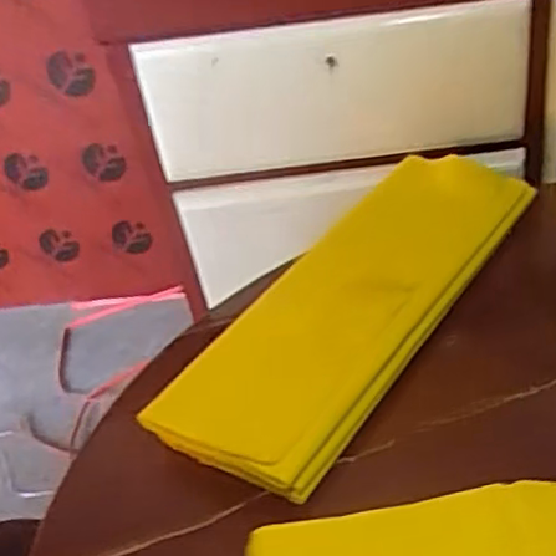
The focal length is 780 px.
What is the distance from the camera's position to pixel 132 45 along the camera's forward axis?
71.3cm

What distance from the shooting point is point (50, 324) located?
5.034 feet

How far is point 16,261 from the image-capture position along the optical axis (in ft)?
4.97

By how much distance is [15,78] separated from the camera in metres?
1.33

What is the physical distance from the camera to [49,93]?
4.370ft

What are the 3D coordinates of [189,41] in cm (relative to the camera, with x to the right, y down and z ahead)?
(-7.3, -19.5, 71.6)

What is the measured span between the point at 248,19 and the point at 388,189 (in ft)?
0.59

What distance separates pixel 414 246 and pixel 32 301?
113.9 centimetres

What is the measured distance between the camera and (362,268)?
58.7cm

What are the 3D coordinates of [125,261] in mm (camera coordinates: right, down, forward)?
(-281, -21, 1498)

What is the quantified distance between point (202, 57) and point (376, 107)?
160 millimetres

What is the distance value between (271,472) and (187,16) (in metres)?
0.42

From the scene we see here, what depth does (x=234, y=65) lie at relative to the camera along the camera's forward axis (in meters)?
0.73

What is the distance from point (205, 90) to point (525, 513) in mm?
498

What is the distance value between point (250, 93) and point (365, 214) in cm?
17.1

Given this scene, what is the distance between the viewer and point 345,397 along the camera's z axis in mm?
492

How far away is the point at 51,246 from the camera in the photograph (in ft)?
4.87

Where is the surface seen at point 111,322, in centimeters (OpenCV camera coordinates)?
(-32.0, 9.5, 154.5)
